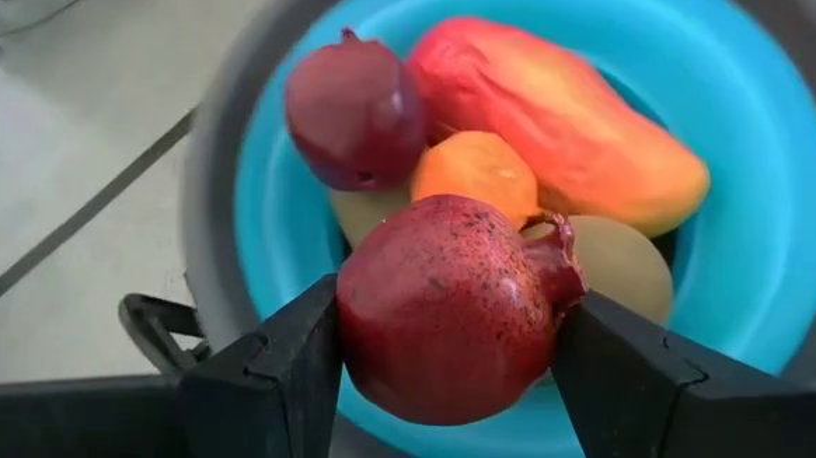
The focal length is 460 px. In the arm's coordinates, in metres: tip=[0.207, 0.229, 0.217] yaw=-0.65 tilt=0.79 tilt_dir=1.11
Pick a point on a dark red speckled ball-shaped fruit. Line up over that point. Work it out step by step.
Dark red speckled ball-shaped fruit: pixel (450, 310)
Spot straight below the gripper: (445, 289)
Offset right in the picture ≈ 0.004 m
Offset up in the picture ≈ -0.010 m
Picture right, in the arm's axes = (cos(yaw), sin(yaw)) = (cos(-0.65), sin(-0.65)) = (0.796, -0.605)
Picture up, in the arm's axes = (-sin(yaw), cos(yaw)) = (0.605, 0.796)
Move = offset right * picture right + offset up * picture up = 0.004 * (0.796, -0.605) + (-0.010) * (0.605, 0.796) = (-0.003, -0.010) m
Target = tip + move = (0.207, 0.229) + (-0.003, -0.010) = (0.204, 0.219) m
Distance to move = sqrt((-0.003)^2 + (-0.010)^2) = 0.010 m
Lined up before moving (within 0.02 m)? 0.010 < 0.02, so yes
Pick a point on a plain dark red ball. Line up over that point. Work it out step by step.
Plain dark red ball: pixel (355, 112)
Spot straight below the gripper: (445, 289)
Offset right in the picture ≈ -0.024 m
Offset up in the picture ≈ 0.052 m
Picture right, in the arm's axes = (cos(yaw), sin(yaw)) = (cos(-0.65), sin(-0.65)) = (0.796, -0.605)
Picture up, in the arm's axes = (-sin(yaw), cos(yaw)) = (0.605, 0.796)
Move = offset right * picture right + offset up * picture up = -0.024 * (0.796, -0.605) + 0.052 * (0.605, 0.796) = (0.012, 0.056) m
Target = tip + move = (0.207, 0.229) + (0.012, 0.056) = (0.219, 0.285) m
Distance to move = sqrt(0.012^2 + 0.056^2) = 0.057 m
Lined up before moving (within 0.02 m)? 0.057 >= 0.02, so no
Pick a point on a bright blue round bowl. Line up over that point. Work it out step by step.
Bright blue round bowl: pixel (750, 234)
Spot straight below the gripper: (445, 289)
Offset right in the picture ≈ 0.089 m
Offset up in the picture ≈ 0.021 m
Picture right, in the arm's axes = (cos(yaw), sin(yaw)) = (cos(-0.65), sin(-0.65)) = (0.796, -0.605)
Picture up, in the arm's axes = (-sin(yaw), cos(yaw)) = (0.605, 0.796)
Move = offset right * picture right + offset up * picture up = 0.089 * (0.796, -0.605) + 0.021 * (0.605, 0.796) = (0.084, -0.037) m
Target = tip + move = (0.207, 0.229) + (0.084, -0.037) = (0.291, 0.192) m
Distance to move = sqrt(0.084^2 + (-0.037)^2) = 0.092 m
Lined up before moving (within 0.02 m)? 0.092 >= 0.02, so no
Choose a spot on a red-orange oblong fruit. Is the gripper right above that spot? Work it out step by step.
Red-orange oblong fruit: pixel (554, 114)
Spot straight below the gripper: (445, 289)
Offset right in the picture ≈ 0.036 m
Offset up in the picture ≈ 0.063 m
Picture right, in the arm's axes = (cos(yaw), sin(yaw)) = (cos(-0.65), sin(-0.65)) = (0.796, -0.605)
Picture up, in the arm's axes = (-sin(yaw), cos(yaw)) = (0.605, 0.796)
Move = offset right * picture right + offset up * picture up = 0.036 * (0.796, -0.605) + 0.063 * (0.605, 0.796) = (0.067, 0.028) m
Target = tip + move = (0.207, 0.229) + (0.067, 0.028) = (0.274, 0.257) m
Distance to move = sqrt(0.067^2 + 0.028^2) = 0.073 m
Lined up (within 0.02 m)? 0.073 >= 0.02, so no
